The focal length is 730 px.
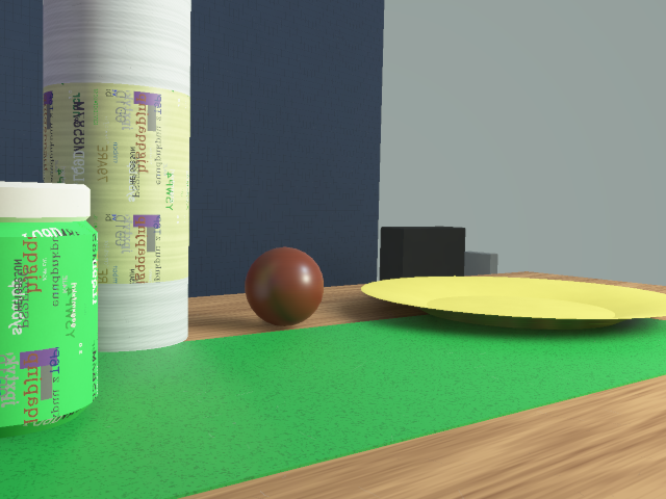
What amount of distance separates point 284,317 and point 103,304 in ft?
0.427

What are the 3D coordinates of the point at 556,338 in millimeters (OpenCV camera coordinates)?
(154, 61, 503)

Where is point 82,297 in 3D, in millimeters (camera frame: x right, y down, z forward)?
(-99, 19, 290)

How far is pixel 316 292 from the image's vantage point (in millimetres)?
510

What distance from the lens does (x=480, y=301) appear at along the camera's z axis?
64.9 centimetres

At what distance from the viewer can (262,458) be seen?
25.7cm

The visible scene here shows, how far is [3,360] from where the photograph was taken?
266 millimetres

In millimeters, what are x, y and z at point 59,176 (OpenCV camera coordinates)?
(-159, -43, 425)

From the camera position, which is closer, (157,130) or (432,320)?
(157,130)

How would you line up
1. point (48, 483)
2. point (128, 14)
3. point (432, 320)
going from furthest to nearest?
1. point (432, 320)
2. point (128, 14)
3. point (48, 483)

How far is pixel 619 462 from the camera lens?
266 millimetres

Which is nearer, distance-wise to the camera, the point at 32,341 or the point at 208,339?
the point at 32,341

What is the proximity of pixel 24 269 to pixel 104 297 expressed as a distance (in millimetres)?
159

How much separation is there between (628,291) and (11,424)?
1.812 feet

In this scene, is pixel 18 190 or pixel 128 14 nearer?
pixel 18 190

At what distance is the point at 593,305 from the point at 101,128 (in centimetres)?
44.3

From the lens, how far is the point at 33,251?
26.9cm

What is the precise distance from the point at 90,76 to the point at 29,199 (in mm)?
168

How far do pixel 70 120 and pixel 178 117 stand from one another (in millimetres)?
62

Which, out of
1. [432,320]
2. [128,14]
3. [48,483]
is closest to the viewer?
[48,483]

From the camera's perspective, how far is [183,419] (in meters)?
0.301

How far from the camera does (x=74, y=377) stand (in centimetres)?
28.7

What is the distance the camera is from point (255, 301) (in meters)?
0.507
